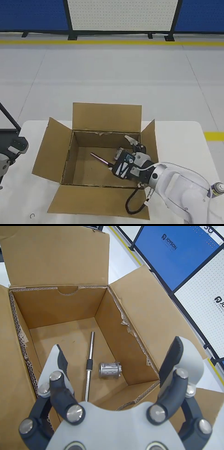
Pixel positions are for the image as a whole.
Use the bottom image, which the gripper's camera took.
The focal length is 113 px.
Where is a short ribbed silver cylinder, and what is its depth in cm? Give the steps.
Pixel: (110, 371)
Edges: (99, 370), (121, 370)
Apparent size = 121 - 99 = 22 px
True size ≈ 6.9 cm
Depth = focal length × true size / apparent size = 113 × 6.9 / 22 = 35.4 cm
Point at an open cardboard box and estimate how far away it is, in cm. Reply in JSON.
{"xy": [53, 307], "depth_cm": 28.7}
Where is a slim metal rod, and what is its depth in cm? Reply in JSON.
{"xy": [89, 361], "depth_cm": 33.2}
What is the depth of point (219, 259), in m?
1.434
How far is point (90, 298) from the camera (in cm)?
32.3
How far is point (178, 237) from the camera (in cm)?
167.0
